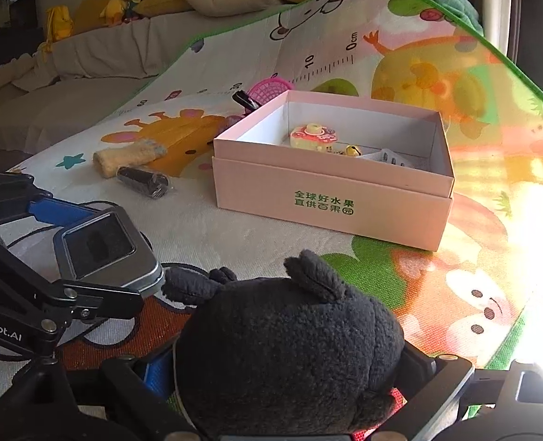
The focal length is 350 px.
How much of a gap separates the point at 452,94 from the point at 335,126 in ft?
0.621

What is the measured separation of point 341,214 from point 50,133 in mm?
1183

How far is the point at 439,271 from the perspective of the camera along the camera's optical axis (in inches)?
9.82

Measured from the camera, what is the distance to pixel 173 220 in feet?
1.028

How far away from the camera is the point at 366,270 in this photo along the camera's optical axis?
0.829 ft

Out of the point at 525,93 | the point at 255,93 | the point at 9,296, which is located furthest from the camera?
the point at 255,93

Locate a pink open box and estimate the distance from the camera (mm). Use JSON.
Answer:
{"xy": [328, 201], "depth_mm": 276}

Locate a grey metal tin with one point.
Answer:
(105,246)

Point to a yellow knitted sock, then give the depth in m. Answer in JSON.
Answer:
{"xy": [131, 159], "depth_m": 0.397}

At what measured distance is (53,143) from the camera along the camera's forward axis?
3.448 feet

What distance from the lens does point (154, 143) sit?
44.1cm

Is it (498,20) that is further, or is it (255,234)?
(498,20)

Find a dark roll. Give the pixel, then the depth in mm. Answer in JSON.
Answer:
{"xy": [143, 183], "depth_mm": 349}

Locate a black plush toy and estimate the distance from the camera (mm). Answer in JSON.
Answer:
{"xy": [288, 347], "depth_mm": 91}

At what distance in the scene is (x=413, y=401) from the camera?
0.066 meters

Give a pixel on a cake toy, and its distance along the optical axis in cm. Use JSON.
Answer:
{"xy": [312, 137], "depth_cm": 41.9}

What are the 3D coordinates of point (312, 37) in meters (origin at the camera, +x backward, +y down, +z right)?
(-0.662, -0.388, 0.081)

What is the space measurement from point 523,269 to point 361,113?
0.267 meters

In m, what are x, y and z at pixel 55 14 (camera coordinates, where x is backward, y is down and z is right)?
(-1.616, -1.344, -1.364)

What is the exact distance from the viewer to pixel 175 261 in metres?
0.267

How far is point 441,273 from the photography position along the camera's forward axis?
0.814 feet

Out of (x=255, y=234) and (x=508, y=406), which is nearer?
(x=508, y=406)

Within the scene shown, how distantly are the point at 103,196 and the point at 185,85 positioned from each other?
2.042 feet
